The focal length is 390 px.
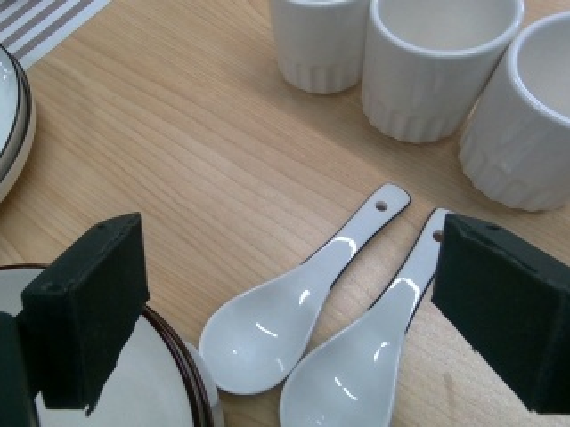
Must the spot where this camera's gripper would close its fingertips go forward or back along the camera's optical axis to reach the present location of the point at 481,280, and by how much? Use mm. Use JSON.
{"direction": "back", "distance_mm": 29}

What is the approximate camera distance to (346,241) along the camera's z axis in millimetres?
192

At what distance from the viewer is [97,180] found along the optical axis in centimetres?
23.4

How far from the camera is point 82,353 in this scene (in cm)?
6.3

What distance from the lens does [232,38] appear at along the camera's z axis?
10.84 inches

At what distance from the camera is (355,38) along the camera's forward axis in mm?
205

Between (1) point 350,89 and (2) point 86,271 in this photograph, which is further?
(1) point 350,89

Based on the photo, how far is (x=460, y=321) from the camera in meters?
0.091

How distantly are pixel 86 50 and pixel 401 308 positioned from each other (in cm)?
28.6

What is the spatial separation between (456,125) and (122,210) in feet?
0.634

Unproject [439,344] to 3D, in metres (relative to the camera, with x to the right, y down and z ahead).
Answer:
(0.070, 0.060, 0.182)

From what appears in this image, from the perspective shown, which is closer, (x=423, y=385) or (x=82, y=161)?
(x=423, y=385)

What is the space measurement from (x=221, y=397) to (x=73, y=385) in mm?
127

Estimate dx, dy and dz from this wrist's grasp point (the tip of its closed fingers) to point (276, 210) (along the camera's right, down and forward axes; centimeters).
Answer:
(-0.5, -1.0, 10.3)

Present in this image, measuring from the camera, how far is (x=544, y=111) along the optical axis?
14.9cm

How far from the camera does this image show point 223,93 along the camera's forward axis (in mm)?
254

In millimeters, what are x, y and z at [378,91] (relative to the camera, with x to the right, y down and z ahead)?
(48, -63, 202)

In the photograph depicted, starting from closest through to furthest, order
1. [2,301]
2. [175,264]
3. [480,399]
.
[2,301] → [480,399] → [175,264]

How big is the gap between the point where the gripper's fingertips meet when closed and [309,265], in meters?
0.079

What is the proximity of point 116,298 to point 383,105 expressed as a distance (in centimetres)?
17.1

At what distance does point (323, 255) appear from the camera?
19.0 centimetres

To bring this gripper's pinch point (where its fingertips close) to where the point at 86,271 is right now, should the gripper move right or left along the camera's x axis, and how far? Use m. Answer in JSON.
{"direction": "left", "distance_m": 0.035}

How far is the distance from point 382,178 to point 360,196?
0.053 feet

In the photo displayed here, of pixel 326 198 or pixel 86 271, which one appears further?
pixel 326 198

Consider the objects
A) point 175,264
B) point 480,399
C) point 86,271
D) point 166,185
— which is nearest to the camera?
point 86,271

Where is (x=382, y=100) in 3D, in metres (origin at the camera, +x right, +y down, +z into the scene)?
(0.050, -0.059, 0.205)
